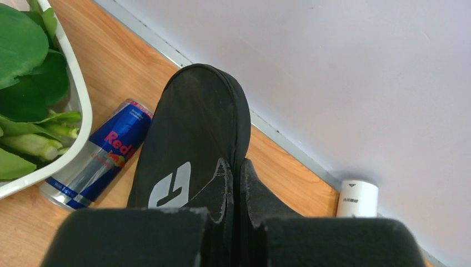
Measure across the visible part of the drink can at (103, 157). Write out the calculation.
Actual size ≈ 13.4 cm
Edge pixels: (57, 203), (150, 111)
Size in pixels = √((150 − 57)² + (203 − 111)²) = 131 px
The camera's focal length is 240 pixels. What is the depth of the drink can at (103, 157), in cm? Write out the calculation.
Distance from the camera = focal length × actual size ÷ size in pixels = 240 × 13.4 ÷ 131 = 24.5 cm
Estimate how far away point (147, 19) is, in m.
0.37
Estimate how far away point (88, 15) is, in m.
0.33
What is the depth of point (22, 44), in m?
0.20
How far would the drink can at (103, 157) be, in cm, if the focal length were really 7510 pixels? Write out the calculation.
Distance from the camera = focal length × actual size ÷ size in pixels = 7510 × 13.4 ÷ 131 = 768.2 cm
